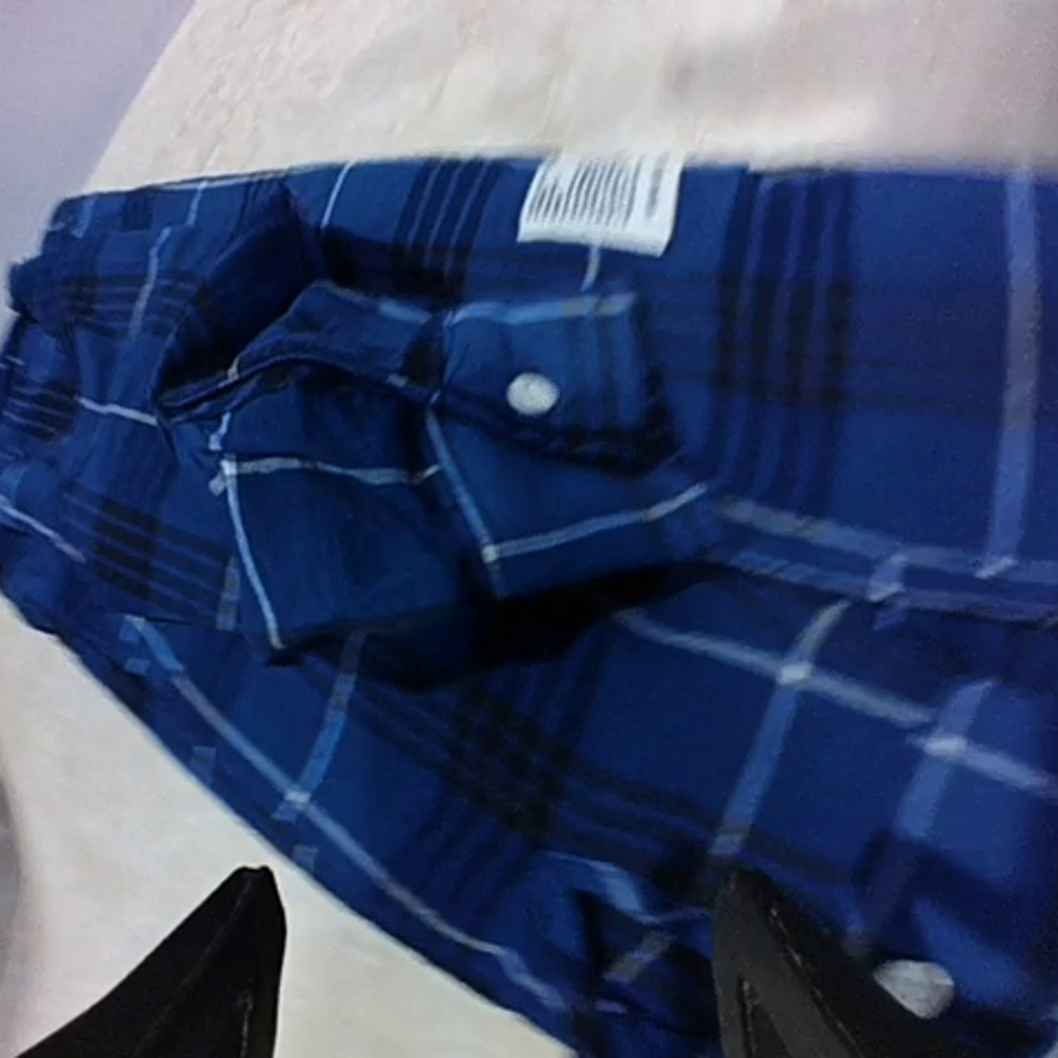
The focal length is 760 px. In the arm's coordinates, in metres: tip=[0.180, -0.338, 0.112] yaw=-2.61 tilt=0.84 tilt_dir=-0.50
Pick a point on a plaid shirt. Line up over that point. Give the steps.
Plaid shirt: at (556, 579)
Spot straight below the gripper: (678, 826)
Error right in the image: about -0.017 m
Error up in the image: about 0.056 m
Image right, in the arm's axes = (cos(yaw), sin(yaw)) = (cos(-2.61), sin(-2.61)) = (-0.862, -0.507)
Image up, in the arm's axes = (-sin(yaw), cos(yaw)) = (0.507, -0.862)
Move = error right * image right + error up * image up = -0.017 * (-0.862, -0.507) + 0.056 * (0.507, -0.862) = (0.043, -0.040) m
Target = tip + move = (0.180, -0.338) + (0.043, -0.040) = (0.223, -0.378) m
Distance to move = sqrt(0.043^2 + (-0.040)^2) = 0.059 m
Lined up before moving (within 0.02 m)? 0.059 >= 0.02, so no
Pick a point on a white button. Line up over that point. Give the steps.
White button: at (532, 394)
Spot straight below the gripper: (678, 826)
Error right in the image: about -0.029 m
Error up in the image: about 0.107 m
Image right, in the arm's axes = (cos(yaw), sin(yaw)) = (cos(-2.61), sin(-2.61)) = (-0.862, -0.507)
Image up, in the arm's axes = (-sin(yaw), cos(yaw)) = (0.507, -0.862)
Move = error right * image right + error up * image up = -0.029 * (-0.862, -0.507) + 0.107 * (0.507, -0.862) = (0.079, -0.078) m
Target = tip + move = (0.180, -0.338) + (0.079, -0.078) = (0.259, -0.416) m
Distance to move = sqrt(0.079^2 + (-0.078)^2) = 0.111 m
Lined up before moving (within 0.02 m)? 0.111 >= 0.02, so no
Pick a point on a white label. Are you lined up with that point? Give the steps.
White label: at (616, 201)
Spot straight below the gripper: (678, 826)
Error right in the image: about -0.007 m
Error up in the image: about 0.174 m
Image right, in the arm's axes = (cos(yaw), sin(yaw)) = (cos(-2.61), sin(-2.61)) = (-0.862, -0.507)
Image up, in the arm's axes = (-sin(yaw), cos(yaw)) = (0.507, -0.862)
Move = error right * image right + error up * image up = -0.007 * (-0.862, -0.507) + 0.174 * (0.507, -0.862) = (0.094, -0.146) m
Target = tip + move = (0.180, -0.338) + (0.094, -0.146) = (0.274, -0.484) m
Distance to move = sqrt(0.094^2 + (-0.146)^2) = 0.174 m
Lined up (within 0.02 m)? 0.174 >= 0.02, so no
